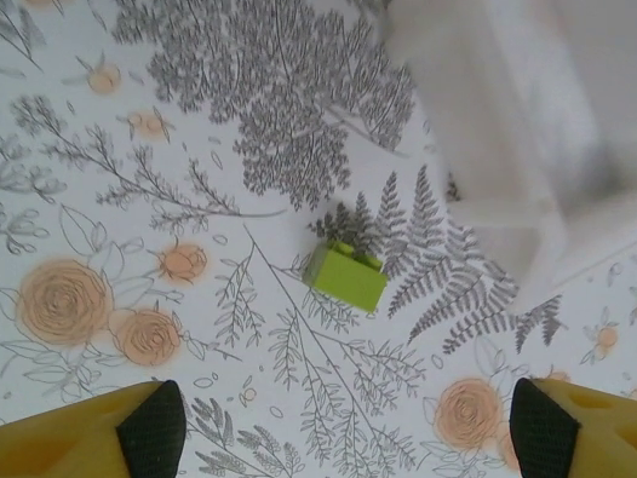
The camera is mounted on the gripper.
depth at the white bin at (x=564, y=96) (m) ... 0.267
the spot at (x=130, y=165) depth estimate (m) ... 0.226
the spot at (x=497, y=352) depth (from camera) (m) ... 0.264
estimated 3D distance, the spot at (x=562, y=316) to the white bin at (x=564, y=96) (m) ... 0.129
the spot at (x=562, y=316) minus the spot at (x=178, y=237) depth (m) ... 0.040
Distance (the spot at (x=573, y=380), the spot at (x=198, y=22)) (m) ... 0.285
the spot at (x=198, y=22) distance to camera (m) ... 0.229
the spot at (x=573, y=380) distance to camera (m) ... 0.272
